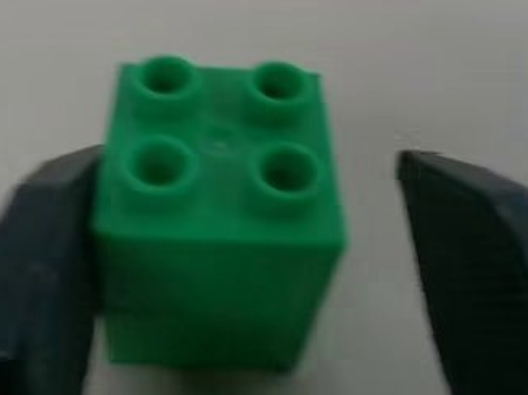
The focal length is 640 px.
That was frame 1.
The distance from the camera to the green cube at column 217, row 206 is 0.079 m.
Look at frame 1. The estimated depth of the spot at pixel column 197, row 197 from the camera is 0.081 m.
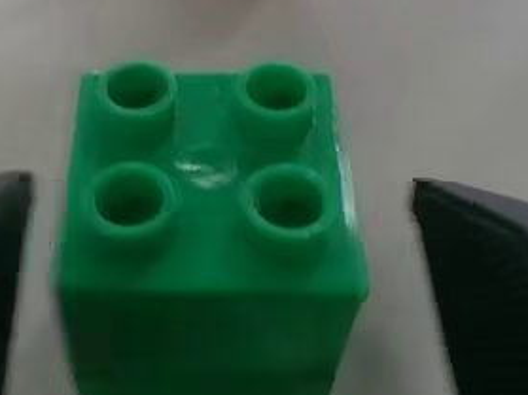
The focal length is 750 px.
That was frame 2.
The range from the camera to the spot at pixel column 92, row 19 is 0.155 m.
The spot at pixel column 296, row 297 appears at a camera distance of 0.080 m.
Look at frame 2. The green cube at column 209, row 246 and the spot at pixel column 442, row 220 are 0.030 m apart.
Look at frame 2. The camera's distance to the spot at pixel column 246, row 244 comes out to 0.082 m.
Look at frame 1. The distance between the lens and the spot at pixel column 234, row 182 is 0.085 m.
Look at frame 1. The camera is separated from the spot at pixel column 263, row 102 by 0.088 m.
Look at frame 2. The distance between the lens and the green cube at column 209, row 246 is 0.082 m.
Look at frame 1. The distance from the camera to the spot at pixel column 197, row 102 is 0.090 m.
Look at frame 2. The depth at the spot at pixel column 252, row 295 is 0.080 m.
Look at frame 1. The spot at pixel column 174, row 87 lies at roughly 0.094 m from the camera.
